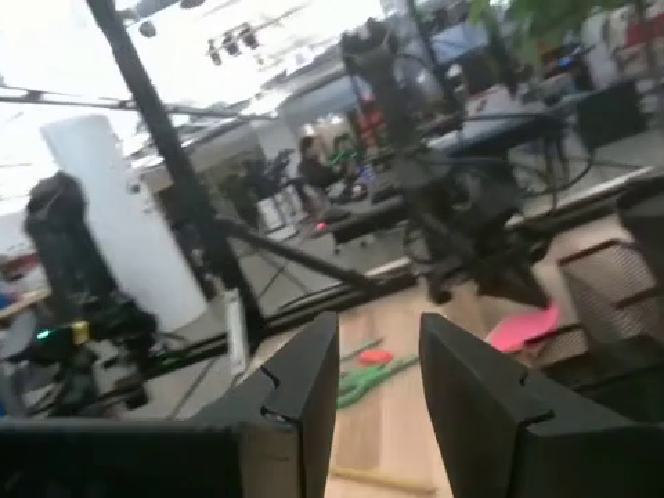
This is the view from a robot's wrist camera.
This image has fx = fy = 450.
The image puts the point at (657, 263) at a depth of 0.3 m.
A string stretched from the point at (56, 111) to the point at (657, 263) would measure 5.1 m.
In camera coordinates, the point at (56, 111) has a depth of 4.3 m.
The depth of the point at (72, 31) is 4.1 m.
